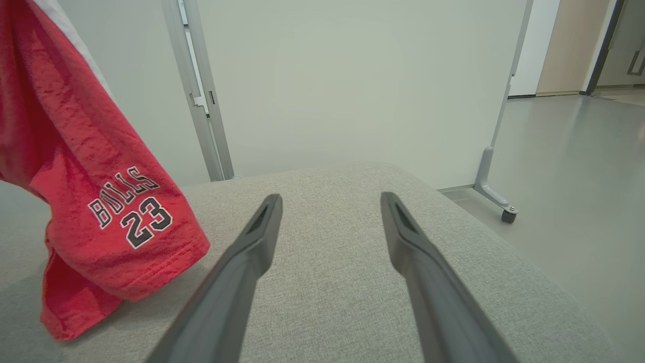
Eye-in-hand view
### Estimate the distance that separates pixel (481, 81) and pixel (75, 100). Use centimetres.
102.1 centimeters

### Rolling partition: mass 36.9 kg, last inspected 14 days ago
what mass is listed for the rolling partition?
The rolling partition's mass is listed as 36.9 kg.

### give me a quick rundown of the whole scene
Two dark gripper fingers reach over a speckled grey surface, with a red printed garment hanging in from the left. Pale partition panels with metal frames stand behind it, one on a caster foot. Shiny grey floor and a doorway area show on the right.

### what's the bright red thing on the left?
It's a red fabric garment, looks like basketball shorts, with BULLS 23 printed on it.

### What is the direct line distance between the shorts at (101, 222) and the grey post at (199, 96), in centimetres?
57.6 centimeters

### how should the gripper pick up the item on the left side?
Pinch a loose lower edge gently, lift slowly

